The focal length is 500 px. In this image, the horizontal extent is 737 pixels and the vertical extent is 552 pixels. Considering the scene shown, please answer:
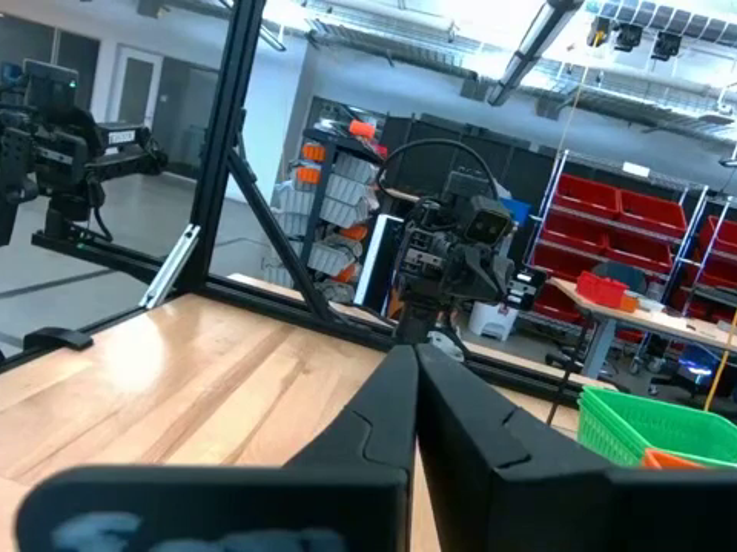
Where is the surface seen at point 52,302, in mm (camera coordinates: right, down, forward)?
(-1693, 145, 2633)

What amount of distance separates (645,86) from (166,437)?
4.661 m

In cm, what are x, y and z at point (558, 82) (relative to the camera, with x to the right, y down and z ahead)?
(164.4, -168.4, 432.1)

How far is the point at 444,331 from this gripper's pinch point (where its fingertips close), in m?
0.690

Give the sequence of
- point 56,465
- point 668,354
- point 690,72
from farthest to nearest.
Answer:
point 690,72 → point 668,354 → point 56,465

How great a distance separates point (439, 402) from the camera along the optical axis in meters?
0.081

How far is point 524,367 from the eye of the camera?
808 mm

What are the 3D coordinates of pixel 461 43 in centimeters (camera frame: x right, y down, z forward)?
(79.4, -199.1, 426.3)

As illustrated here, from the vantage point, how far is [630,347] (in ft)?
11.081

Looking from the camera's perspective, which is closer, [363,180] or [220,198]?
[220,198]

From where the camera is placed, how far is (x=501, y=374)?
75.5cm

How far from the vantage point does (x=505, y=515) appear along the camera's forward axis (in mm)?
56

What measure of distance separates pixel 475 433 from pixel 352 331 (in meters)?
0.703

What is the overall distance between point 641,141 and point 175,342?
4.774m

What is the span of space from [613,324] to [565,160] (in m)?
1.652

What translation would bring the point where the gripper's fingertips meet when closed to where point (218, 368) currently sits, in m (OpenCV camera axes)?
(-0.179, 0.086, 0.451)

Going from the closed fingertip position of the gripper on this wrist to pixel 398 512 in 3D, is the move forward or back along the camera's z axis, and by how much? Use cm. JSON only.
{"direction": "back", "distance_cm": 7.4}

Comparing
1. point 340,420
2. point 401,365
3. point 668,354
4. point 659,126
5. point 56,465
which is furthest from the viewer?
point 659,126

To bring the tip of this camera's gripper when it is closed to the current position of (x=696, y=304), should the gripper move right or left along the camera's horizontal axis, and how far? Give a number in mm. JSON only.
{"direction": "right", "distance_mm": 2072}

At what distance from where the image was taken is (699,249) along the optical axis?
3.520 m

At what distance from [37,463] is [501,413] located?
39.4 centimetres

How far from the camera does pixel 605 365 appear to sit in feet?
10.476

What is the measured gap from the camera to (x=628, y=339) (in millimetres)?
3375

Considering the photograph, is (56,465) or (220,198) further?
(220,198)

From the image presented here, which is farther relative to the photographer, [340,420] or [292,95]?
[292,95]

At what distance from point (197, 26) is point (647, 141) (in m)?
4.046

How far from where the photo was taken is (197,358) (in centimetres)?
57.5
